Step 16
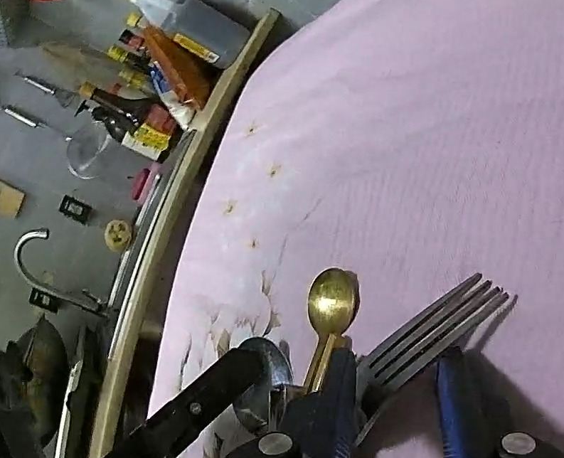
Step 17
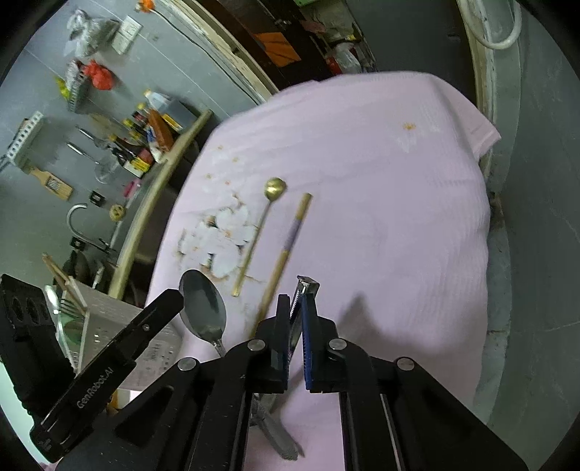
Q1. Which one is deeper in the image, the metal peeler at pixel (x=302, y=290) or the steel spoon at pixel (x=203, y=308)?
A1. Farther: the steel spoon

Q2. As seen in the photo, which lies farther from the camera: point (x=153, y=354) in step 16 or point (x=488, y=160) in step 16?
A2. Farther: point (x=153, y=354) in step 16

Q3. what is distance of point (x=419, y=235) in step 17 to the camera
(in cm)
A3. About 15.2cm.

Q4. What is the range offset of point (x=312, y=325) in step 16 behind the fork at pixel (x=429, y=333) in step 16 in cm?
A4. 5.6cm farther.

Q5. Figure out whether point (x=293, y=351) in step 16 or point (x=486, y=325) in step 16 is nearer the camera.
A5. Point (x=486, y=325) in step 16, by the look of it.

